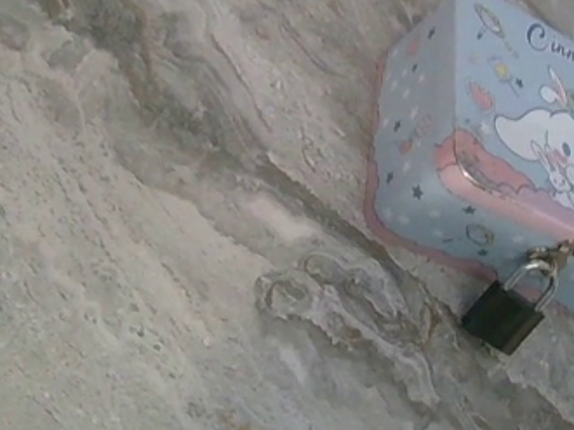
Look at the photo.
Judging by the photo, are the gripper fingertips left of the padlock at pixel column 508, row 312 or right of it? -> left
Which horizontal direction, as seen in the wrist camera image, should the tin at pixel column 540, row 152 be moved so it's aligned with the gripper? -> left
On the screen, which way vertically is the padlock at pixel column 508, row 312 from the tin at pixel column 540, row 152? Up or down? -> down
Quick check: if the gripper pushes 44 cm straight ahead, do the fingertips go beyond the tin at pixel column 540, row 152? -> yes
